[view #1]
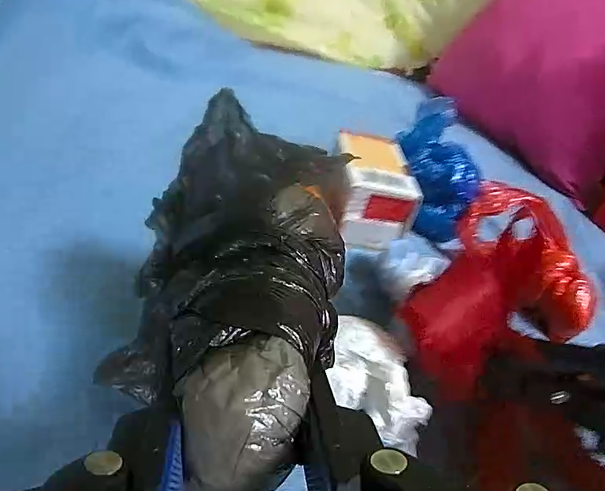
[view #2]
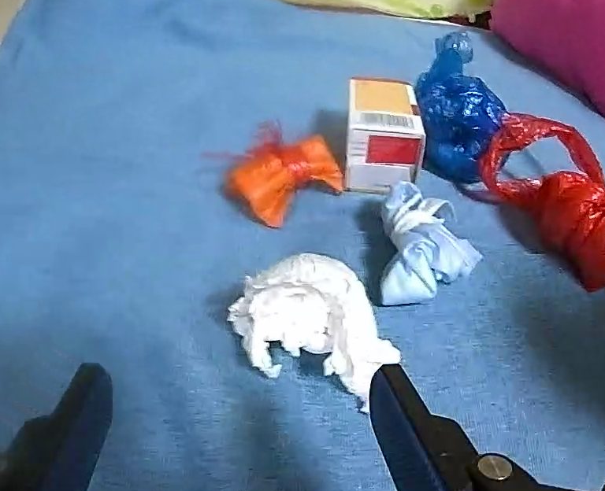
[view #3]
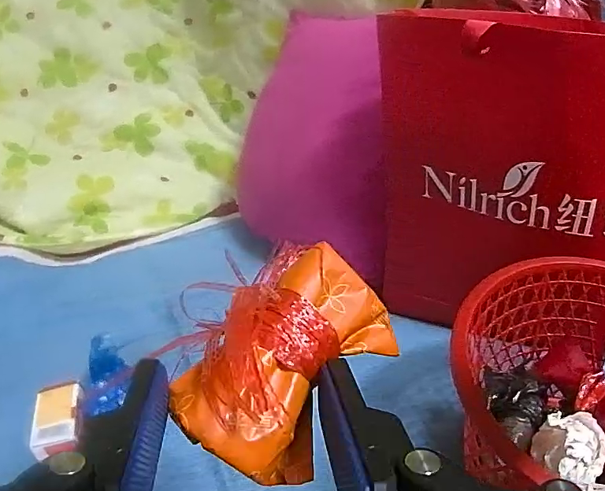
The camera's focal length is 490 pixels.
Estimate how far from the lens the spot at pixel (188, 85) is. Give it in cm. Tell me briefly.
That's 101.4 cm.

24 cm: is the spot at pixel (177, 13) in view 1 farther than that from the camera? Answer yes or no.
yes

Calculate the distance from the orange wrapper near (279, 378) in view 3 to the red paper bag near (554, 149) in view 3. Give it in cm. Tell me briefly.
I get 30.7 cm.

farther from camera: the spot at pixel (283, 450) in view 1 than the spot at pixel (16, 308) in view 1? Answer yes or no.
no

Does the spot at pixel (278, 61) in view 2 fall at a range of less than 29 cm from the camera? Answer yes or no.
no

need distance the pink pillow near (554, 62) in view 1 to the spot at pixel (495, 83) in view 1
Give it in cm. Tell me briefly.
approx 10.1 cm

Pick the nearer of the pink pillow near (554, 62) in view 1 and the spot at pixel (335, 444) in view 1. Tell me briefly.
Closer: the spot at pixel (335, 444) in view 1

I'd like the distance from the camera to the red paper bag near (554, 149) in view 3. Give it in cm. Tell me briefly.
The red paper bag near (554, 149) in view 3 sits about 32.5 cm away.

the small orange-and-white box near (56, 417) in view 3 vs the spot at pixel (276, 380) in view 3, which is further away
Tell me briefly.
The farther one is the small orange-and-white box near (56, 417) in view 3.

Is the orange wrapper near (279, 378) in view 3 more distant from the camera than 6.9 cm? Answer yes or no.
yes

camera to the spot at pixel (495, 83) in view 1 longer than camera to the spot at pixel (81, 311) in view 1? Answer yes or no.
yes

